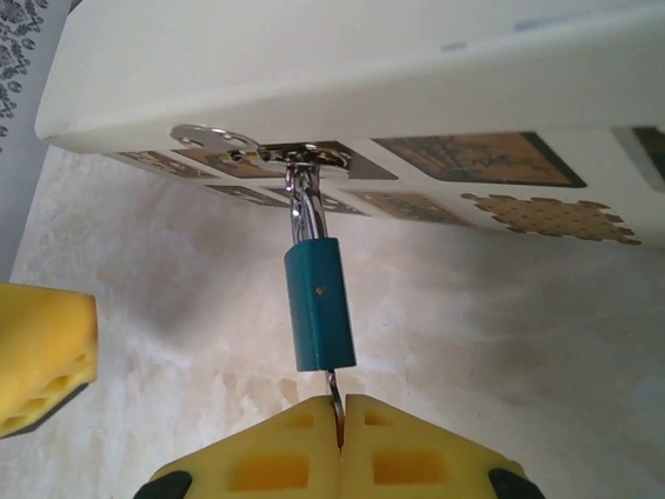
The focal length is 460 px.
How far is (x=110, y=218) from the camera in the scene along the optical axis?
13.09 inches

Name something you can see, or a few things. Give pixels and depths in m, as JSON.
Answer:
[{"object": "key", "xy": [334, 392], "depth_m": 0.089}, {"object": "metal hasp", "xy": [286, 153], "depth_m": 0.090}]

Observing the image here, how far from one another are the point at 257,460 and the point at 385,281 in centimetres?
8.1

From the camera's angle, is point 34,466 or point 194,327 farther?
point 34,466

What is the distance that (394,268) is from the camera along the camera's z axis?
142 mm

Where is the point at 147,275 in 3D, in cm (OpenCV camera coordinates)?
(-10.5, 1.5, 26.4)

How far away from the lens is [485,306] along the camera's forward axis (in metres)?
0.119

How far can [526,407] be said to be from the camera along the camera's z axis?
0.348 feet

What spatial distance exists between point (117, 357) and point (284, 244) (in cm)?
15.0

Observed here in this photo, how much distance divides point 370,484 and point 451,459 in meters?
0.014

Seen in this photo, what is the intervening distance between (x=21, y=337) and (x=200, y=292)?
0.261 feet

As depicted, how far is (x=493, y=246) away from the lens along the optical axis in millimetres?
121

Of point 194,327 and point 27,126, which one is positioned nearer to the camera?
point 194,327

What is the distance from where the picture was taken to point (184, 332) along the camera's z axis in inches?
8.69

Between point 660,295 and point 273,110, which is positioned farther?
point 660,295

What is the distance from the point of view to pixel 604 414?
9.5 cm

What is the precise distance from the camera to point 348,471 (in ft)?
0.210

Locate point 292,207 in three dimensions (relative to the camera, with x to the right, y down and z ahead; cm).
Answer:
(-0.8, -0.8, 9.2)
